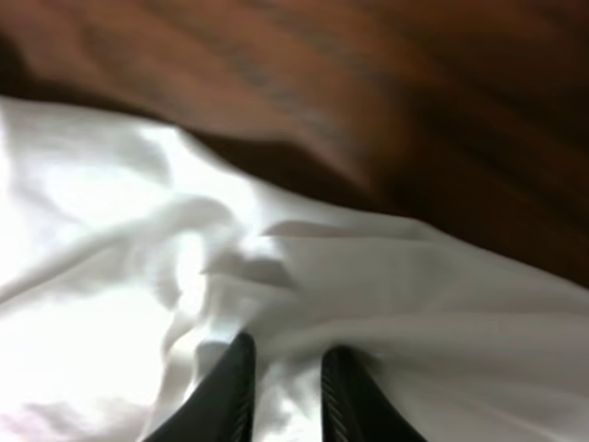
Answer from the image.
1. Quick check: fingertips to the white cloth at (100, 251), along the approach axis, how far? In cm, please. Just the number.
2.8
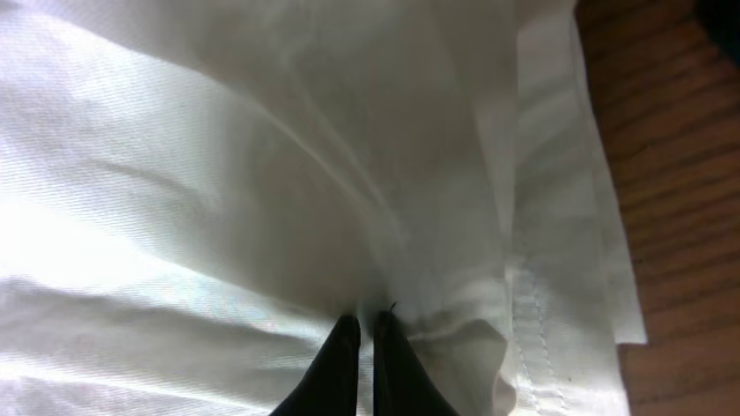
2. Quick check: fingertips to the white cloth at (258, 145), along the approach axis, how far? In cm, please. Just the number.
1.0
